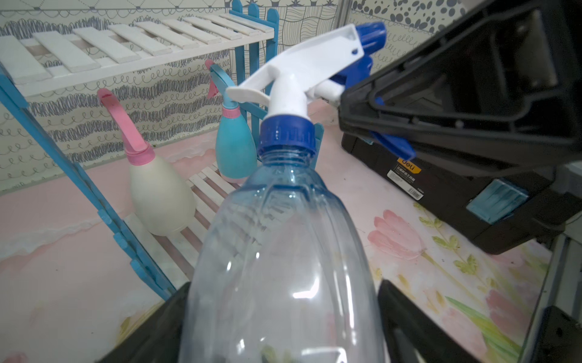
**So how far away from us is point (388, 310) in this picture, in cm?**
About 8.5 centimetres.

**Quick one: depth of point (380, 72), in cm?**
About 9.6 centimetres.

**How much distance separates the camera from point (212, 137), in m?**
About 0.568 metres.

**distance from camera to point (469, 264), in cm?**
About 38.4 centimetres.

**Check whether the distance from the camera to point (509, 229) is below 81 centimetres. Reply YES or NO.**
YES.

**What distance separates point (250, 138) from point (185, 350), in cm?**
About 35.7 centimetres.

